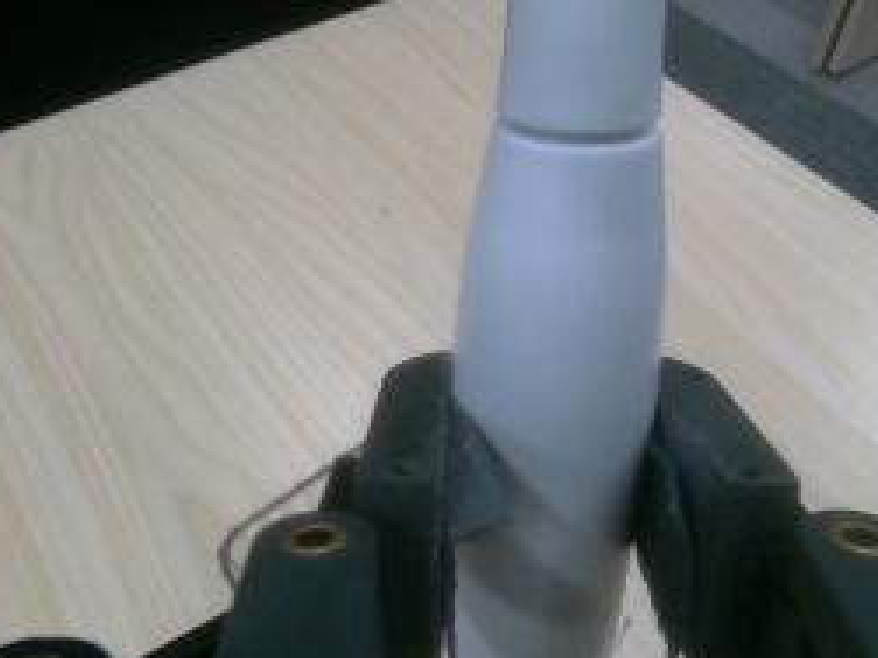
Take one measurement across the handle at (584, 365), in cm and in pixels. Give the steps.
True size ≈ 2.3 cm
Opposite edges: (456, 357), (659, 370)
Apparent size = √((659 − 456)² + (370 − 357)²) = 203 px
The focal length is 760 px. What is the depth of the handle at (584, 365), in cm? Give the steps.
Distance from the camera = focal length × true size ÷ apparent size = 760 × 2.3 ÷ 203 = 8.6 cm
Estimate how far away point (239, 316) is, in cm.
34.7
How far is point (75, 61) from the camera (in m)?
0.531
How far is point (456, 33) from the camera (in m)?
0.492
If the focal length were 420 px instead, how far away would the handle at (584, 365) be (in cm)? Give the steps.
Distance from the camera = focal length × true size ÷ apparent size = 420 × 2.3 ÷ 203 = 4.8 cm
